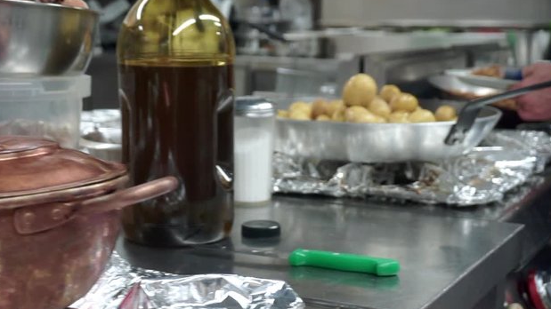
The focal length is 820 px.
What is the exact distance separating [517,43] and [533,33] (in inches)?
6.5

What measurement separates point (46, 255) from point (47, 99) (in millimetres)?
323

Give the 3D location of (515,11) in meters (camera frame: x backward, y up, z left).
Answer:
(-3.11, 0.54, -0.91)

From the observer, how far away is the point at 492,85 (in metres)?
1.60

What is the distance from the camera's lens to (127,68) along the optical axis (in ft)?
2.41

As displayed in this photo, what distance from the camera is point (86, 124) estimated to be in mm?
1030

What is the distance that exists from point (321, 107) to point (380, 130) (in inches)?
5.0

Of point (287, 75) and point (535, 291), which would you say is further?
point (287, 75)

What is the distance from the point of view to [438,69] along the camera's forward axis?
2003 millimetres

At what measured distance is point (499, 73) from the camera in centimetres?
174

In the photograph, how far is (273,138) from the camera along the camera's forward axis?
93cm

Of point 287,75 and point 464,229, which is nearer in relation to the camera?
point 464,229

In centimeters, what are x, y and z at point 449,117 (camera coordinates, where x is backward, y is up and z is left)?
(-103, 5, -22)

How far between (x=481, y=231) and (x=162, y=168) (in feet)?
1.06

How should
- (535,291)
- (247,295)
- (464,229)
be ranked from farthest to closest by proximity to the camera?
(535,291) → (464,229) → (247,295)

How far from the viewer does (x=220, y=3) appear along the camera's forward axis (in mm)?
2978

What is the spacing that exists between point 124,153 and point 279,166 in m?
0.32

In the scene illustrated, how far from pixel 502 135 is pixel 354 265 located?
2.32ft

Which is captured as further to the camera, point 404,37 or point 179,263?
point 404,37

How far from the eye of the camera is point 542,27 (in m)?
3.04

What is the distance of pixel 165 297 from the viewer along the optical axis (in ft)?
1.86

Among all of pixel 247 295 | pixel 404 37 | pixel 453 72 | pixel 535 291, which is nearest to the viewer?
pixel 247 295

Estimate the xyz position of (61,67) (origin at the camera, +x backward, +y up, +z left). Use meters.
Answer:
(-0.77, 0.08, 0.20)
